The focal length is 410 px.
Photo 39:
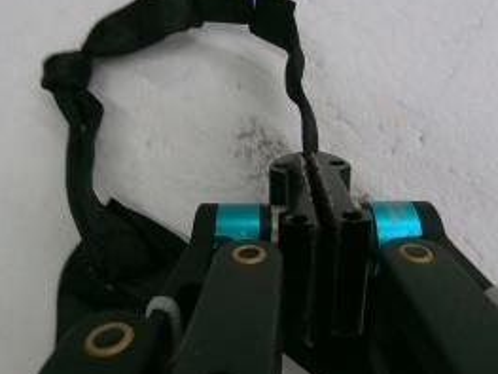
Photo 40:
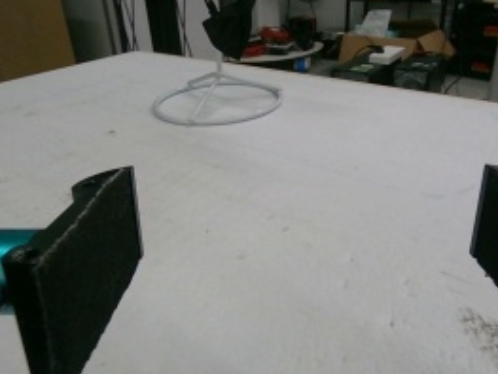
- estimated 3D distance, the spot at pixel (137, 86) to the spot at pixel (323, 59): 309.1 cm
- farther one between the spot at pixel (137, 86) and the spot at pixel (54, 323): the spot at pixel (137, 86)
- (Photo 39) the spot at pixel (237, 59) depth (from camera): 13.8 cm
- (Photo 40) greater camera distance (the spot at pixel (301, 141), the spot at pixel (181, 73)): the spot at pixel (181, 73)
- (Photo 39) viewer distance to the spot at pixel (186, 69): 13.8 cm
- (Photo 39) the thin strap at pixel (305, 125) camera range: 12.9 cm
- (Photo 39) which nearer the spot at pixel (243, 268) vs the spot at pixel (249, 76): the spot at pixel (243, 268)
